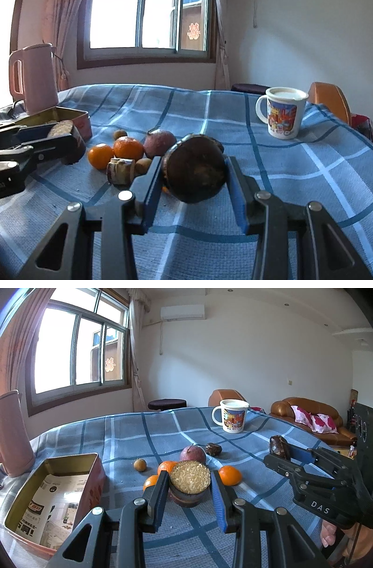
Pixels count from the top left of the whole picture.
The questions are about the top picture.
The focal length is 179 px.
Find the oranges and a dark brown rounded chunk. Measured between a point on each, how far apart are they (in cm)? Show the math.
Oranges: pixel (100, 155), depth ≈ 22.0 cm
Dark brown rounded chunk: pixel (195, 170), depth ≈ 10.0 cm
Difference in the image plane ≈ 13.2 cm
Depth difference = 22.0 − 10.0 = 12.0 cm
Distance = √(difference in the image plane² + depth difference²) = √(13.2² + 12.0²) = 17.8 cm
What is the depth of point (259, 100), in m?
0.404
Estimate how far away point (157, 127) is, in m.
0.388
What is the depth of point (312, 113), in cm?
37.9
